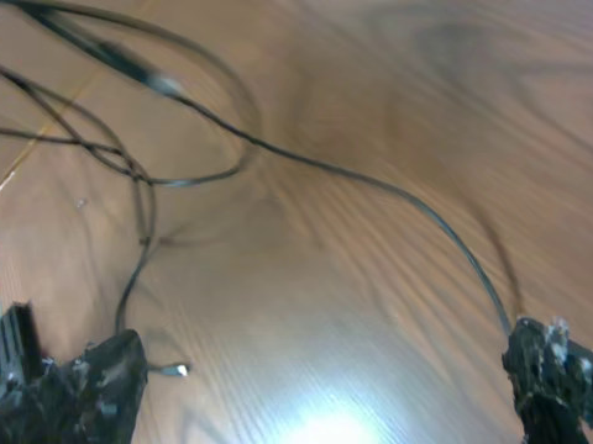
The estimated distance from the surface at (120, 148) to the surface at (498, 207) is 0.584 m.
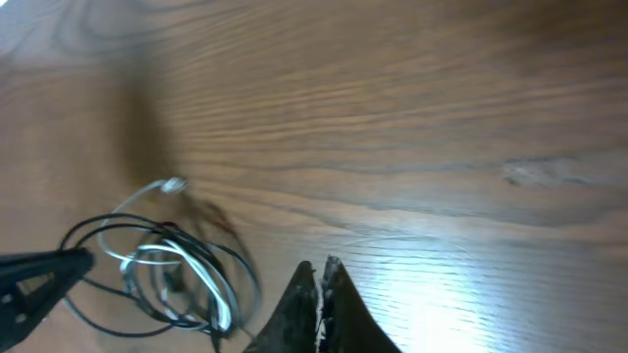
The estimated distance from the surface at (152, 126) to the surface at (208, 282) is 0.185 m.
